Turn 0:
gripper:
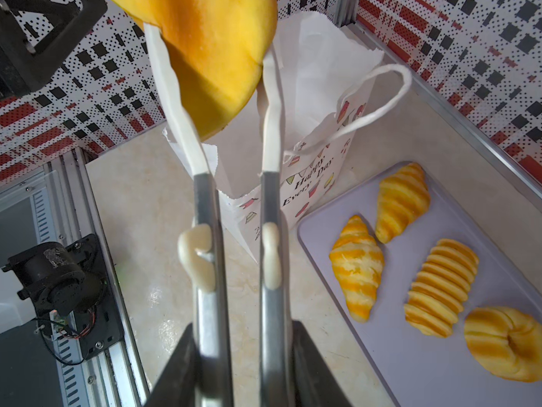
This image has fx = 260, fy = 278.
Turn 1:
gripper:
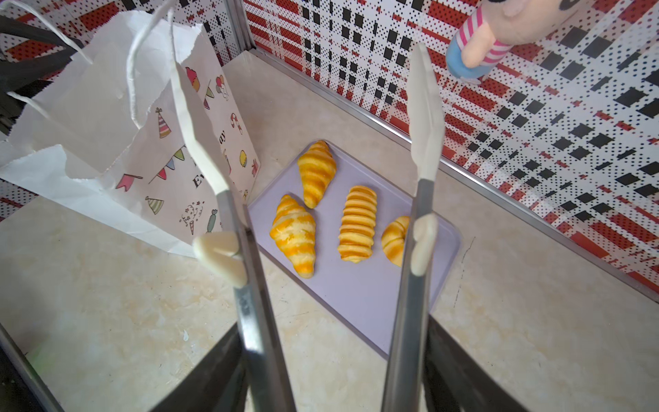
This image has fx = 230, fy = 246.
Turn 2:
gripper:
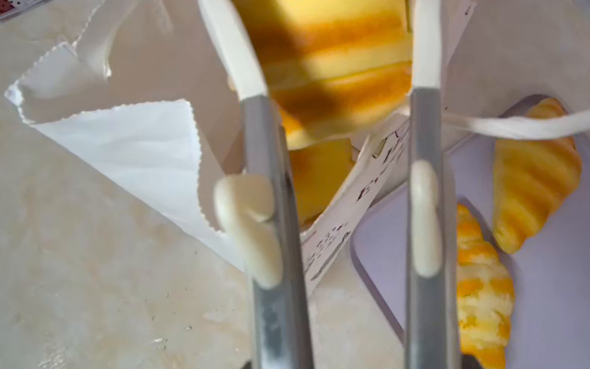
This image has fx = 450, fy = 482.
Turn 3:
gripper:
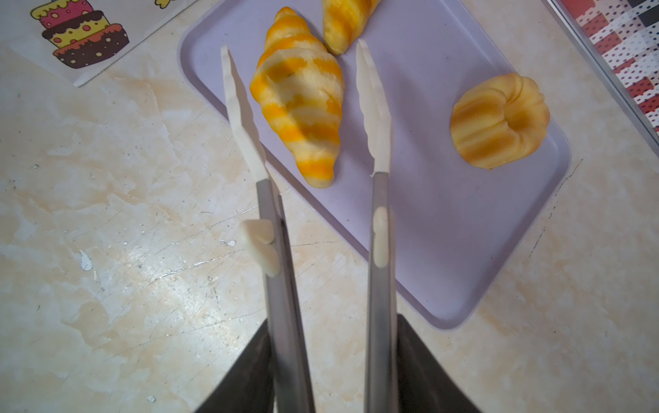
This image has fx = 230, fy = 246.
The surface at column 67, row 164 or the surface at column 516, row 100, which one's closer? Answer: surface at column 67, row 164
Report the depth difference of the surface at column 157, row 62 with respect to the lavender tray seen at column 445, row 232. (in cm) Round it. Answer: -5
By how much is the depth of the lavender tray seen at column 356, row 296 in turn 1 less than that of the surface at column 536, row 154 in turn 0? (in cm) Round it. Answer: 11
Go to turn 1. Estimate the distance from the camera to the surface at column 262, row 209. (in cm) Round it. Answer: 47
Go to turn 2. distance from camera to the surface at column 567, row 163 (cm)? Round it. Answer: 38
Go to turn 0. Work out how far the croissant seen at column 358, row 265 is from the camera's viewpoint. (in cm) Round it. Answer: 42
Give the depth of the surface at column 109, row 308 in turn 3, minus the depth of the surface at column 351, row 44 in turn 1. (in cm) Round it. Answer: -33
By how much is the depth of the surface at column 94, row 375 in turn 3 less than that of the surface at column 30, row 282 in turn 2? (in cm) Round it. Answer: 21
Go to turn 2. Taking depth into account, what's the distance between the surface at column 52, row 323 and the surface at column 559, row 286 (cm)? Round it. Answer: 43
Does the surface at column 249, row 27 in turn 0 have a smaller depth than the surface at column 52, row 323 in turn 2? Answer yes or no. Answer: yes
